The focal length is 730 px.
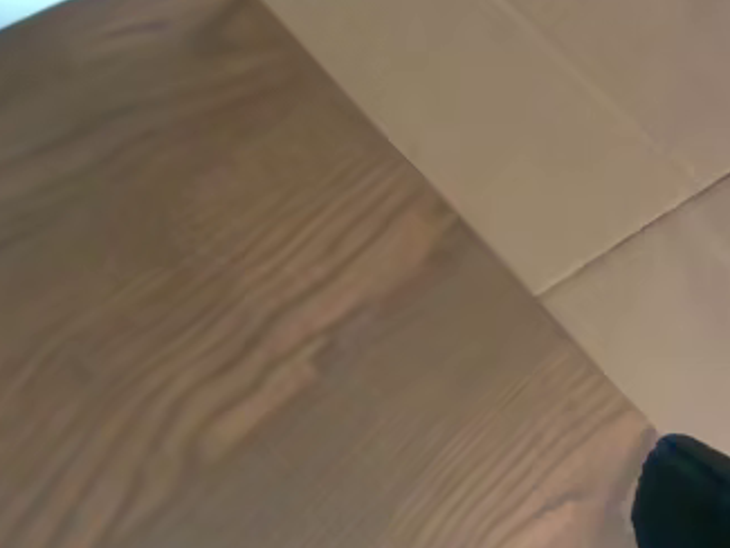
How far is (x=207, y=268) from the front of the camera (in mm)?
499

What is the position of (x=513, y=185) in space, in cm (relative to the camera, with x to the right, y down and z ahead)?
(9.9, -6.2, 52.1)

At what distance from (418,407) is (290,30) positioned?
0.318 meters

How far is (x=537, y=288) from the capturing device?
564 mm

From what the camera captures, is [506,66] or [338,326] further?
[338,326]

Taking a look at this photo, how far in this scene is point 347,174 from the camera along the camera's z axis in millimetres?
565

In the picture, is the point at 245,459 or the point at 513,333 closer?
the point at 245,459

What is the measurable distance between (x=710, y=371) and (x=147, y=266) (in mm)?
366

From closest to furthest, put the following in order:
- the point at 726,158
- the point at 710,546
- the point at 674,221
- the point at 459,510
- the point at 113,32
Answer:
the point at 710,546
the point at 726,158
the point at 674,221
the point at 459,510
the point at 113,32

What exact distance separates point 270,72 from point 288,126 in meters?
0.051

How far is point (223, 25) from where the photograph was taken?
580mm

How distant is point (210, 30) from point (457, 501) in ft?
1.311

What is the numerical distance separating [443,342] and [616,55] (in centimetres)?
22.4

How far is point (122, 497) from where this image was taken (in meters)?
0.427

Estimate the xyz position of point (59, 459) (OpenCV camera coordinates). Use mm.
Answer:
(-185, 113, 422)

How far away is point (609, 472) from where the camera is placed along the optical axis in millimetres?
545

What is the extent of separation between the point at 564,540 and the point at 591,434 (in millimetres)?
77

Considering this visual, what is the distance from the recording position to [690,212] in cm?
43.8

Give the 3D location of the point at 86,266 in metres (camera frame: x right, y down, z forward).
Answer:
(-0.188, -0.005, 0.469)

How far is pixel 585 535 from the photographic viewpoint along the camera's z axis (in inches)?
20.56

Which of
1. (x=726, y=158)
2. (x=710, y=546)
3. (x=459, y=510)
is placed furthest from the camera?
(x=459, y=510)

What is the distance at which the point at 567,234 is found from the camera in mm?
513

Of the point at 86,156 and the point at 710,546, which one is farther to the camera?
the point at 86,156
